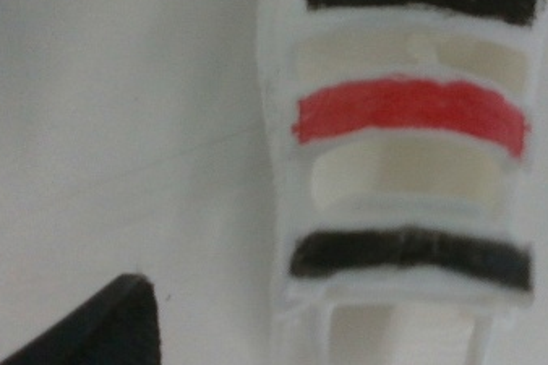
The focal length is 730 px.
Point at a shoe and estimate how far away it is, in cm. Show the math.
Pixel: (406, 90)
Edges: (268, 137), (527, 137)
Size in pixels = 527 - 268 = 259 px
Real size ≈ 4.7 cm
Distance from the camera = focal length * real size / size in pixels = 730 * 4.7 / 259 = 13.2 cm
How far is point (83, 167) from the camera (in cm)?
15.7
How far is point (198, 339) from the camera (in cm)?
16.8
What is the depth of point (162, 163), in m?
0.158
